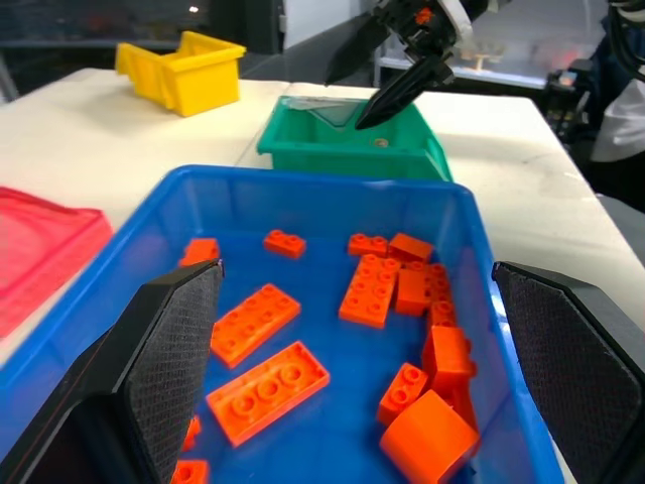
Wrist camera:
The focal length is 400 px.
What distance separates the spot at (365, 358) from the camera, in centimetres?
Approximately 24.7 centimetres.
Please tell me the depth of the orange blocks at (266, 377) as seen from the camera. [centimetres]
Approximately 22.1 centimetres.
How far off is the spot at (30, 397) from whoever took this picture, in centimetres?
Approximately 17.8 centimetres.
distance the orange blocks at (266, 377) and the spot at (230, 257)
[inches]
Approximately 4.9 inches.
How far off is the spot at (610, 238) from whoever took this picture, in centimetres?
Approximately 37.4 centimetres.
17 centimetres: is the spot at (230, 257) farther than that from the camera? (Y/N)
Y.
